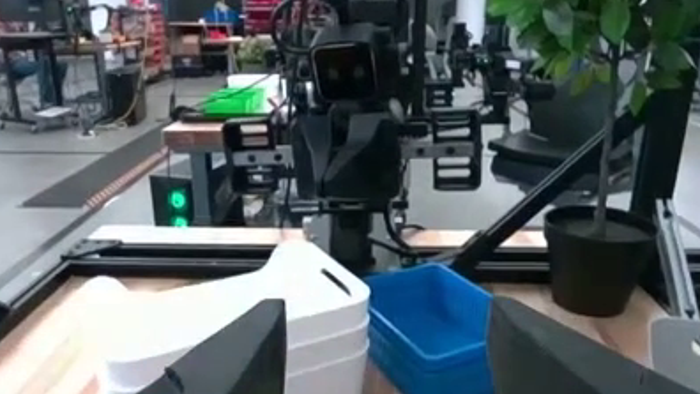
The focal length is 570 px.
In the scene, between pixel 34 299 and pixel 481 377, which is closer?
pixel 481 377

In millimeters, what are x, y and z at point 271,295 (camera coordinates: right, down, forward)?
(-71, 90, 512)

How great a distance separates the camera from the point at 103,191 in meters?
3.714

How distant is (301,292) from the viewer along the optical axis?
0.511 metres

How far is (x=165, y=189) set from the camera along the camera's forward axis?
251.4cm

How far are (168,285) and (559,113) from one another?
7.423ft

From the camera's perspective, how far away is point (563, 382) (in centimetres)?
7.6

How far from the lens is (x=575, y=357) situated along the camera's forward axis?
7.8cm

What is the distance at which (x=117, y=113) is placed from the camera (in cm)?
527.0

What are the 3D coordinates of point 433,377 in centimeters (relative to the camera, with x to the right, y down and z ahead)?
(6.7, 14.5, 45.4)

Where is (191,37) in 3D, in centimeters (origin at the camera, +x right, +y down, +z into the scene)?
(-144.6, -144.6, 527.3)

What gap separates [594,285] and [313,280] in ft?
1.061

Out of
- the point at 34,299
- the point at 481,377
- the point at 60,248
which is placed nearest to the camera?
the point at 481,377

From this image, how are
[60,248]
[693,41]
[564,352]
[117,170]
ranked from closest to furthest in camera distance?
[564,352], [693,41], [60,248], [117,170]

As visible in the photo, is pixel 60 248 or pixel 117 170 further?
pixel 117 170

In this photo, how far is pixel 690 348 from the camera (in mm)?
478

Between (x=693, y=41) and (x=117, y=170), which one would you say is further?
(x=117, y=170)

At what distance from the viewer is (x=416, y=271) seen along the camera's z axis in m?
0.613

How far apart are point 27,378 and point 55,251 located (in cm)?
260.9

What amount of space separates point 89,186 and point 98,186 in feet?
0.196

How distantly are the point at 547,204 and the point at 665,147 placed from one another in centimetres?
14.4

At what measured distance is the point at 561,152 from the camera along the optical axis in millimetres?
2465

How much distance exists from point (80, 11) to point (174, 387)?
576.7cm
